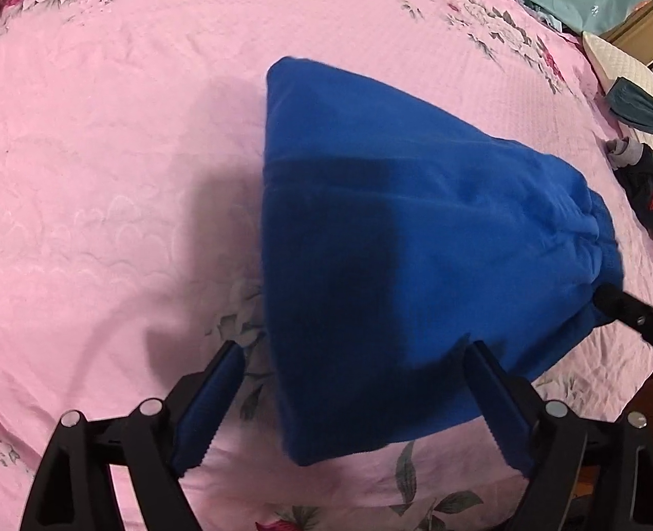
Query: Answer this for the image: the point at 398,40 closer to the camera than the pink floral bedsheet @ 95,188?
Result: No
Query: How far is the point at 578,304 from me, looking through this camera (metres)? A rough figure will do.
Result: Roughly 0.14 metres
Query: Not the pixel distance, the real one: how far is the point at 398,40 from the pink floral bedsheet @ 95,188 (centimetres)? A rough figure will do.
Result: Roughly 29 centimetres
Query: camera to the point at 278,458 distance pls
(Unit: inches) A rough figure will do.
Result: Roughly 5 inches
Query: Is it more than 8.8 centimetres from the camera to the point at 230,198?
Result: Yes
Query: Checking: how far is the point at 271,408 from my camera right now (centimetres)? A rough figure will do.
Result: Roughly 15 centimetres
